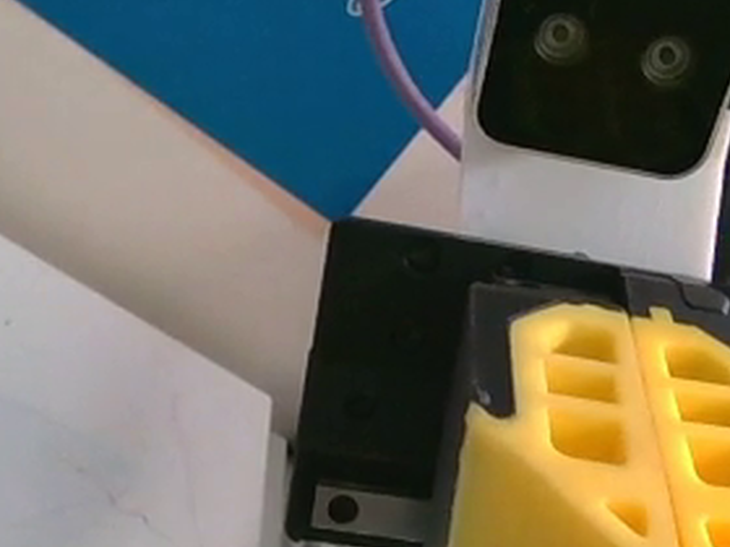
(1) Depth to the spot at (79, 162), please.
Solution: 70.9 cm from the camera.
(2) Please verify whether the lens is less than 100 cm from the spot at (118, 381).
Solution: Yes.
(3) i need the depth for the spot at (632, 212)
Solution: 18.3 cm, roughly.
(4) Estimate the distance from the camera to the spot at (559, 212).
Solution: 18.5 cm.
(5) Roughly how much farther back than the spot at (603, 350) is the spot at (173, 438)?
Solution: Around 48.1 cm deeper.
